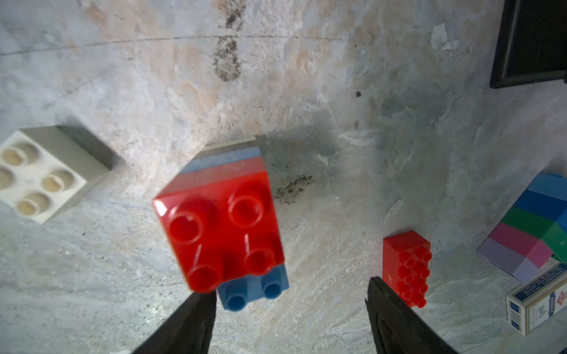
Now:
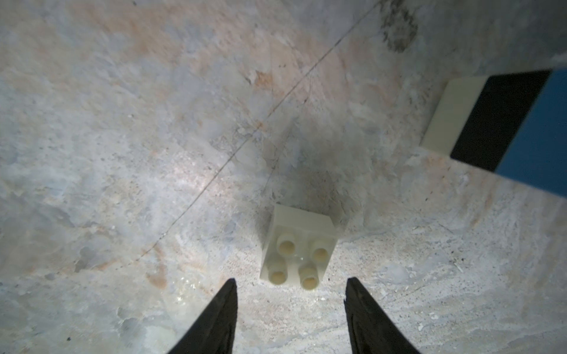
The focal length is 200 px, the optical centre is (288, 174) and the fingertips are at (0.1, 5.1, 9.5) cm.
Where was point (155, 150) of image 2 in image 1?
out of view
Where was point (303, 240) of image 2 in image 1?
[44, 166]
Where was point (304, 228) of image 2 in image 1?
[58, 158]
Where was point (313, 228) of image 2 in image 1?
[69, 165]
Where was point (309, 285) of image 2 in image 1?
[25, 210]
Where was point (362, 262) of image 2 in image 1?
[128, 233]
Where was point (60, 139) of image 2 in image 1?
out of view
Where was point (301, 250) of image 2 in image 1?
[34, 172]
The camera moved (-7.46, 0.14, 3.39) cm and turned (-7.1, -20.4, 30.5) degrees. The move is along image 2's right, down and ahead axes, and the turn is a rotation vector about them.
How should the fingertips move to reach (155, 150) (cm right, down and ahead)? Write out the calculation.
Match in image 1: out of view, so can't triangulate
Depth ~ 9.6 cm
Right of the camera = (x - centre x) * depth / focal length = (155 - 288) * 9.6 / 200 = -6.4 cm
Down from the camera = (y - centre y) * depth / focal length = (150 - 174) * 9.6 / 200 = -1.2 cm
From the fingertips = (right, down, depth) - fingertips = (-6.4, -1.2, 9.6) - (0.1, 5.1, 9.5) = (-6.5, -6.3, 0.1) cm
Between the fingers? no
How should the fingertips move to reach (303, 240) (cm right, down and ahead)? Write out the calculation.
Match in image 1: (44, 166)
Lens distortion: small
Without the rotation = (44, 166) rotated by (7.1, 20.4, -30.5) degrees = (186, 223)
Parallax in x = 186 - 303 = -117 px
Pixels from centre = 186 - 288 = -102 px
Depth = (focal length * move right - pixels from centre * move ahead) / parallax = (200 * (-7.46) - (-102) * 3.39) / (-117) = (-1492 - (-345.78)) / (-117) = -1146.22 / (-117) = 9.8 cm
Right of the camera ~ 0.7 cm
Down from the camera ~ 3.0 cm
From the fingertips = (right, down, depth) - fingertips = (0.7, 3.0, 9.8) - (0.1, 5.1, 9.5) = (0.6, -2.1, 0.3) cm
Between the fingers? maybe
